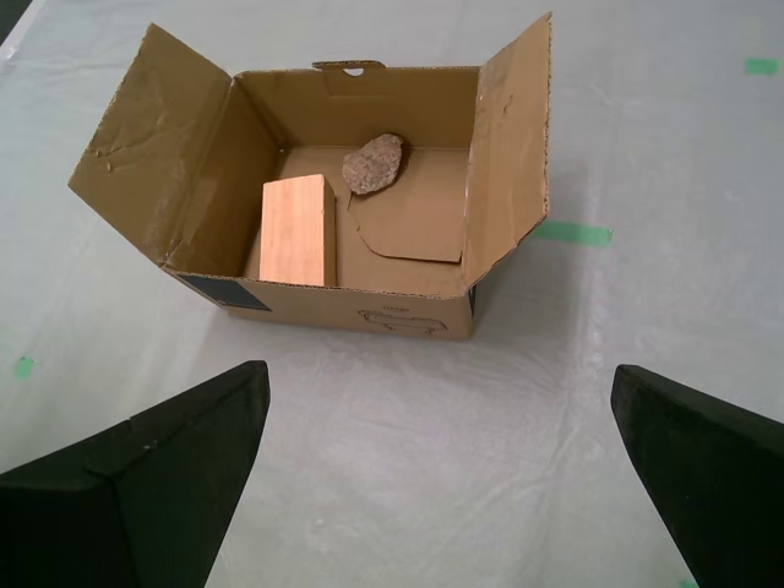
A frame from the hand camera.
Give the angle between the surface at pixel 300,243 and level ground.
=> 3°
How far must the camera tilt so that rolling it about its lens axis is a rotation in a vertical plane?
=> 65°
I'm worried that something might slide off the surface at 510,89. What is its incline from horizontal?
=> 51°
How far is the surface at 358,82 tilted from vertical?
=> 0°
